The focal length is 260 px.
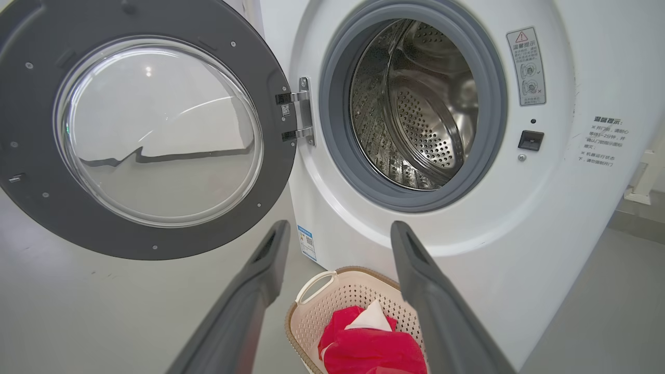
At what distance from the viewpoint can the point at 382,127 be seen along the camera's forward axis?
740mm

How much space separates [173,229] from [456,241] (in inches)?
19.21

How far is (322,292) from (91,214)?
426 mm

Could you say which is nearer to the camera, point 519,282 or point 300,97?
point 519,282

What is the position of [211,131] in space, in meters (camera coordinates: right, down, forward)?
(-0.198, -0.093, 0.426)

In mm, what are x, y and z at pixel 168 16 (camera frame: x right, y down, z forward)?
(-231, -246, 356)

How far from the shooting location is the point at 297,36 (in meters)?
0.458

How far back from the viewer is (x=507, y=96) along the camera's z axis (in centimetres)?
28.9

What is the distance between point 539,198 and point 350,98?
1.220 ft

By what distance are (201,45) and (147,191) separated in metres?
0.247

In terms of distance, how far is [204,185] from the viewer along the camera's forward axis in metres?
0.453

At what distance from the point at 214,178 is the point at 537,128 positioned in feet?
1.583

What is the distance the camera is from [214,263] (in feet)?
2.656

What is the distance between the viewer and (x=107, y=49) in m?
0.332

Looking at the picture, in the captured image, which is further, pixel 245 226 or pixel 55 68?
pixel 245 226

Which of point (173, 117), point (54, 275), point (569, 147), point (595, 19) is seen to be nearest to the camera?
point (595, 19)

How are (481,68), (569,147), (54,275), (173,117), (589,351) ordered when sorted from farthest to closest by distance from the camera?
(54,275), (589,351), (173,117), (481,68), (569,147)

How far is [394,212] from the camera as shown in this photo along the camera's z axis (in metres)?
0.483

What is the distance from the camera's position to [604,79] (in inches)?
8.43

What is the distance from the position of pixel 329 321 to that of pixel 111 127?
53.1cm

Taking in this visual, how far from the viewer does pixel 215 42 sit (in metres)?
0.398

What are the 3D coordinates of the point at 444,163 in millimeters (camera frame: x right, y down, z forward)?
(331, -66, 721)

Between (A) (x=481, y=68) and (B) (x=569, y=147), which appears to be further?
(A) (x=481, y=68)
